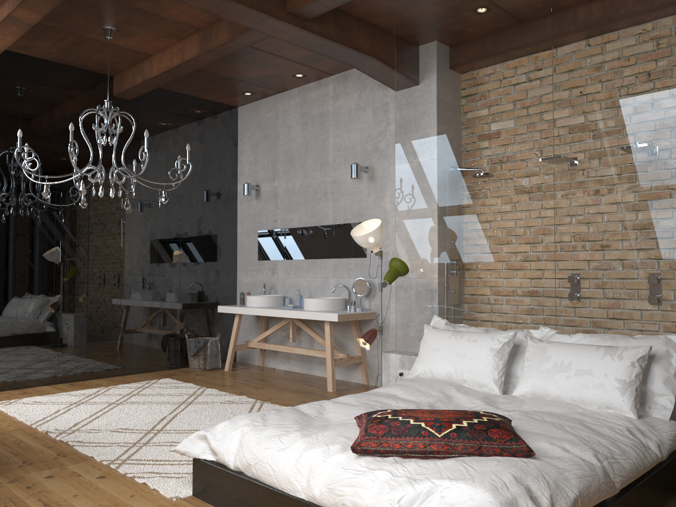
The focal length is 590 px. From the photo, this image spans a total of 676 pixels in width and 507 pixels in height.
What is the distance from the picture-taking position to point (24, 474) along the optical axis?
10.9 ft

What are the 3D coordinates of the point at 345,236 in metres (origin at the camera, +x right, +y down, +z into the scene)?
(0.09, -0.18, 6.33)

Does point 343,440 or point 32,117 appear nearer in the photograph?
point 343,440

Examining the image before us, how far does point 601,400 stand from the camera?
3.19m

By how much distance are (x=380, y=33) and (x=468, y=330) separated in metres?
2.83

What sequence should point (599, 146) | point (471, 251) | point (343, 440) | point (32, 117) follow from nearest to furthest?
point (343, 440) → point (599, 146) → point (471, 251) → point (32, 117)

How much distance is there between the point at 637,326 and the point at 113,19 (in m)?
4.80

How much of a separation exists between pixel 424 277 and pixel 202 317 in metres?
3.52

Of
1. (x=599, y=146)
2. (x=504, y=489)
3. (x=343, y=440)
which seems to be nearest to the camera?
(x=504, y=489)

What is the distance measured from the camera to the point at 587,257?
3902 mm

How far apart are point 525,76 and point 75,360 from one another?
5175mm

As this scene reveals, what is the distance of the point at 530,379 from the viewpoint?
350cm

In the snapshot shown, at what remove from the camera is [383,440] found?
241cm

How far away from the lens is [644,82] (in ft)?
12.1

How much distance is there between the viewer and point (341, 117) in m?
6.43

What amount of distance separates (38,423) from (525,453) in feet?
12.2

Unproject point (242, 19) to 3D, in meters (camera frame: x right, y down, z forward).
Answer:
(-0.72, -1.77, 4.43)

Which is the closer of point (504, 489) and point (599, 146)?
point (504, 489)

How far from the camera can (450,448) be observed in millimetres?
2378

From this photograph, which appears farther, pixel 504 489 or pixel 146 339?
pixel 146 339

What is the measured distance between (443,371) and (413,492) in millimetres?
1849

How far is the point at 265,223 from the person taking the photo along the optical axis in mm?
7319

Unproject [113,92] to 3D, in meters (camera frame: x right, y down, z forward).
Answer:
(-2.51, -1.81, 6.56)
